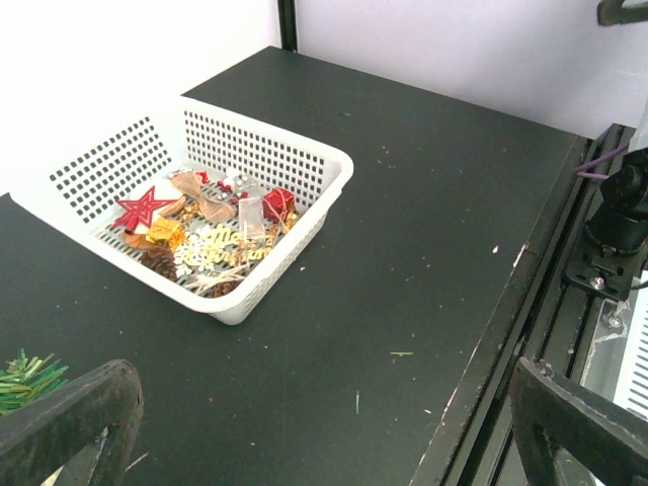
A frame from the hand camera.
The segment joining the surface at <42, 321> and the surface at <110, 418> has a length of 479 mm.
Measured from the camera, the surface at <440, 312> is 462 mm away.
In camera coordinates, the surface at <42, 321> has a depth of 461 mm.
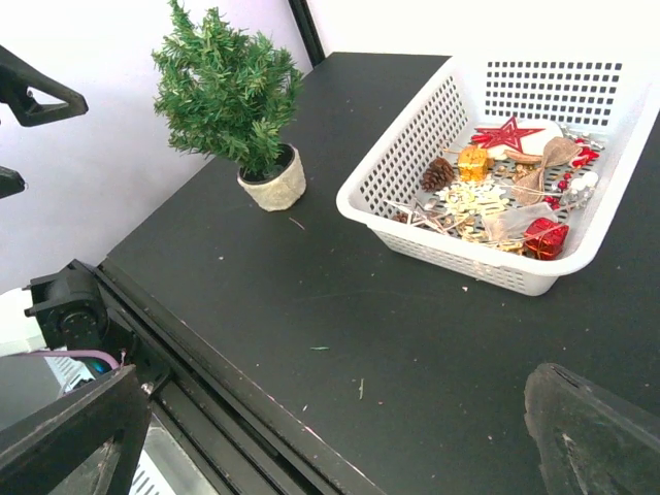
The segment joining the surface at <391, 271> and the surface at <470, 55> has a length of 340 mm.
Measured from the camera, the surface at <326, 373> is 447 mm away.
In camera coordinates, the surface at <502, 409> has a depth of 366 mm.
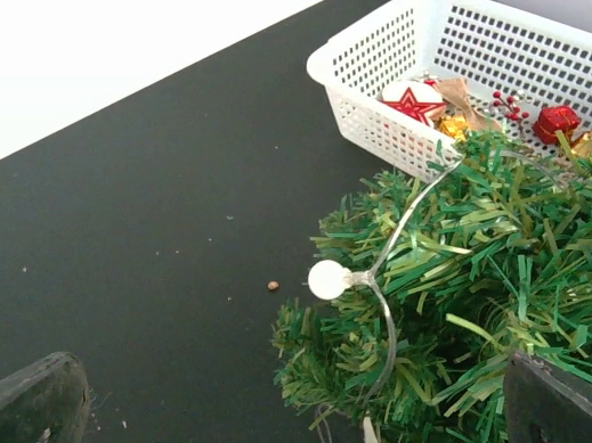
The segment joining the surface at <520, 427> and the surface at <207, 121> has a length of 556 mm.
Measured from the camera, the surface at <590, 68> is 513 mm away.
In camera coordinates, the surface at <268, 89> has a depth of 632 mm.
